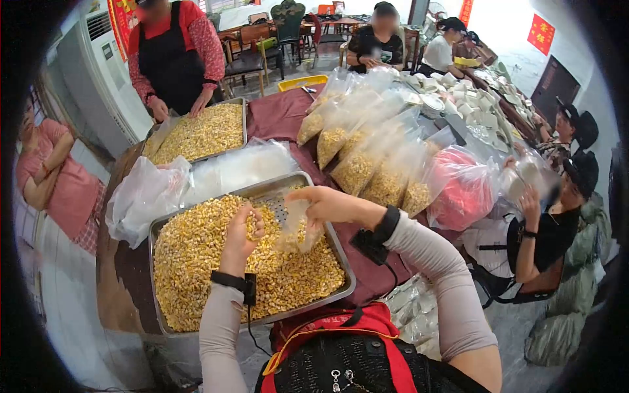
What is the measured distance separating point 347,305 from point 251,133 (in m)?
0.725

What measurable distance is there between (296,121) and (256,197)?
37.5cm

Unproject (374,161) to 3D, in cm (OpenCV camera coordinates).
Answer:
(16.4, -9.3, 57.8)

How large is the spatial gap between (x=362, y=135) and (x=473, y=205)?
43.6 cm

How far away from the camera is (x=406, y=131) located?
620mm

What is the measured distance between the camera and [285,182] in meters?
0.625

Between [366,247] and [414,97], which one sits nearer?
[366,247]

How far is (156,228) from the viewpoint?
51.2cm

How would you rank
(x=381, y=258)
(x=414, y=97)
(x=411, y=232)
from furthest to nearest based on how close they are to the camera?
(x=414, y=97)
(x=381, y=258)
(x=411, y=232)

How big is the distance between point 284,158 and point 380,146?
1.045 feet

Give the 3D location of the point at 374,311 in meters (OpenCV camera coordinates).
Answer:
(0.151, 0.321, 0.464)

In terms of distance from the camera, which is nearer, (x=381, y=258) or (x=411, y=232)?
(x=411, y=232)

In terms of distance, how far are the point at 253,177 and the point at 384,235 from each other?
0.471 meters

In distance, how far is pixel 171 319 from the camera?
36.5 cm

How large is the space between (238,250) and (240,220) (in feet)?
0.193

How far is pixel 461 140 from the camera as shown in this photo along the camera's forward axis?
25.74 inches

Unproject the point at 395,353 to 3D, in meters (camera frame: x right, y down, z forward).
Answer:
(0.095, 0.199, 0.177)

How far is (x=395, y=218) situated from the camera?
0.288 m

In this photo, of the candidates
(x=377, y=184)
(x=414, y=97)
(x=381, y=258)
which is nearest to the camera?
(x=381, y=258)

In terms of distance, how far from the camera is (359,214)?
29.9 cm

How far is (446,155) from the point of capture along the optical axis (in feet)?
1.919

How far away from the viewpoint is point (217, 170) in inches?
24.78
